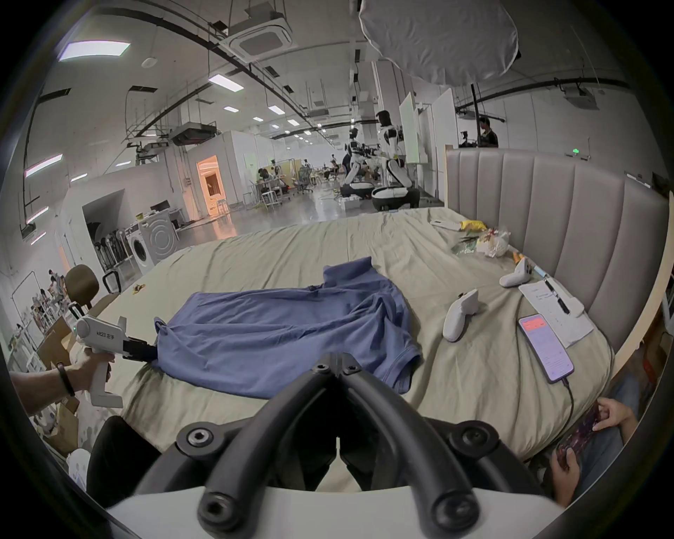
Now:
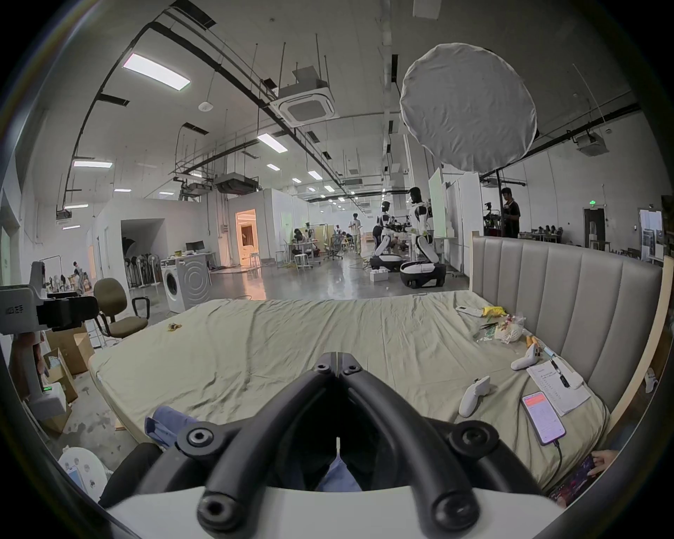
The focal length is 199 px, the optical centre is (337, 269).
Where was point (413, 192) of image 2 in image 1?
[382, 115]
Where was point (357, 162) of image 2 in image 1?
[322, 93]
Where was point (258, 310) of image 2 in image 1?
[218, 248]
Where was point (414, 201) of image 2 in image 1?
[383, 124]
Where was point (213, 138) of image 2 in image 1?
[162, 93]
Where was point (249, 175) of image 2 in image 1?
[205, 121]
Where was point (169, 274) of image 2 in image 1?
[135, 241]
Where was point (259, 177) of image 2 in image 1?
[217, 122]
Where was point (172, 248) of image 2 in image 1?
[135, 215]
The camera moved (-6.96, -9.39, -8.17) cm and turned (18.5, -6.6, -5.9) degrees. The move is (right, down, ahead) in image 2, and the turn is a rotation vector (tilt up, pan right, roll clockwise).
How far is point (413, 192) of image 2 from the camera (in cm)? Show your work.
Same point in image 1: (382, 115)
Lens distortion: too large to triangulate
Estimated depth: about 284.7 cm
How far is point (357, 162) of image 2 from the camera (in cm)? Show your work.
Same point in image 1: (322, 93)
Lens distortion: too large to triangulate
Estimated depth: about 686.9 cm
